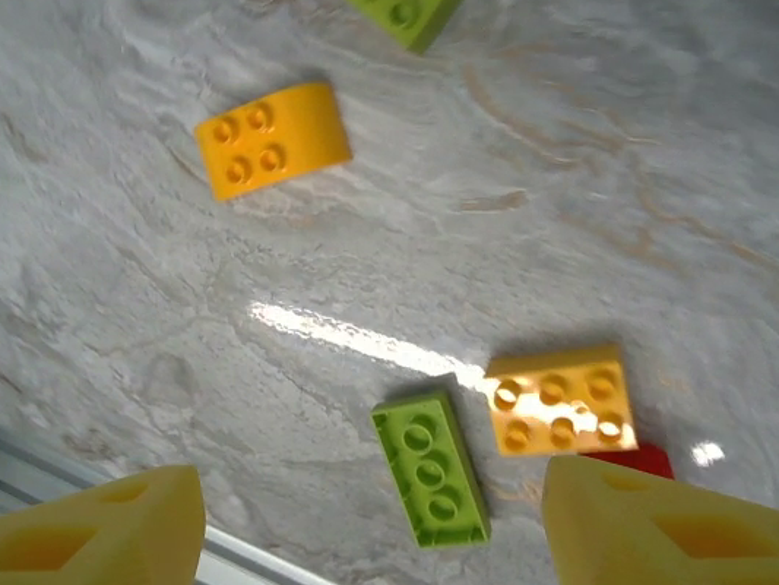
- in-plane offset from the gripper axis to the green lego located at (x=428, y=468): 2.5 cm right and 10.3 cm down
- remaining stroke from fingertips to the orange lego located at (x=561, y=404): 9.0 cm
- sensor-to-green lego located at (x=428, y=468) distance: 23.6 cm
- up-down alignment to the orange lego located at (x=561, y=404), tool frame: 5.5 cm down
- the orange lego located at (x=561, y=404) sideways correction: 6.8 cm right
